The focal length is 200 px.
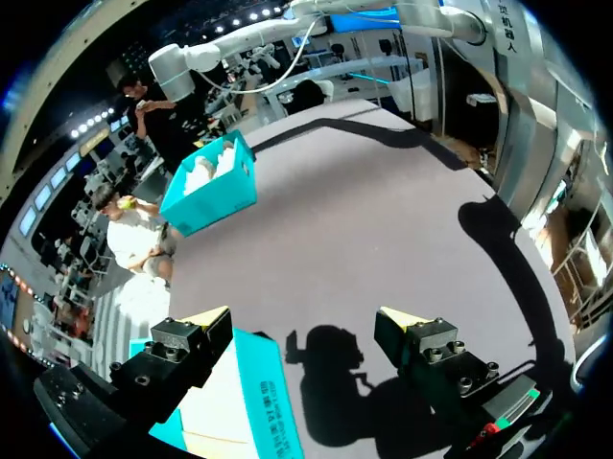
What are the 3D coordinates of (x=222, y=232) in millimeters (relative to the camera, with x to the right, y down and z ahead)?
(-254, 8, 576)

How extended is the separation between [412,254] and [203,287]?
501 mm

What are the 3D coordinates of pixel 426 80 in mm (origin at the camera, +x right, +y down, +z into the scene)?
(1270, -1593, 1424)

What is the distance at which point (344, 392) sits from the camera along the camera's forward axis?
0.822ft

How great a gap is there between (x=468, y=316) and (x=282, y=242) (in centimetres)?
43.5

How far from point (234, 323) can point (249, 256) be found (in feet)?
0.557

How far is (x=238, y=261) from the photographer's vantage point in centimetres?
48.8

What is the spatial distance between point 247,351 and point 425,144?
2.402 feet

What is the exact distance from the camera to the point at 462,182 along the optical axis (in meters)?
0.419

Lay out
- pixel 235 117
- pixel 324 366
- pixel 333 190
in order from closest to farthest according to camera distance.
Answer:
pixel 324 366 < pixel 333 190 < pixel 235 117

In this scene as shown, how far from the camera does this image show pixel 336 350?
30.2cm

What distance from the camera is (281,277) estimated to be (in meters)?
0.425

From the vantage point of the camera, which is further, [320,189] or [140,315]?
[140,315]

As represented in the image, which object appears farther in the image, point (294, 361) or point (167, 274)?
point (167, 274)

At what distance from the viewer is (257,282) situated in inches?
17.08

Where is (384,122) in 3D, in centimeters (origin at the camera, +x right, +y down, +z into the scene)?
(31.6, -43.9, 70.3)

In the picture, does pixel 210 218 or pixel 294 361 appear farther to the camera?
pixel 210 218

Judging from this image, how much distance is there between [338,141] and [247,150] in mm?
355

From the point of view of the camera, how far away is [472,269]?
11.69 inches

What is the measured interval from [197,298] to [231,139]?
0.637 m

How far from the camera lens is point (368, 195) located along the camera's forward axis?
1.603ft

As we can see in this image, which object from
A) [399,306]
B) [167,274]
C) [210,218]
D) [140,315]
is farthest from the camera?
[140,315]

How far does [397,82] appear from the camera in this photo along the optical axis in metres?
1.675
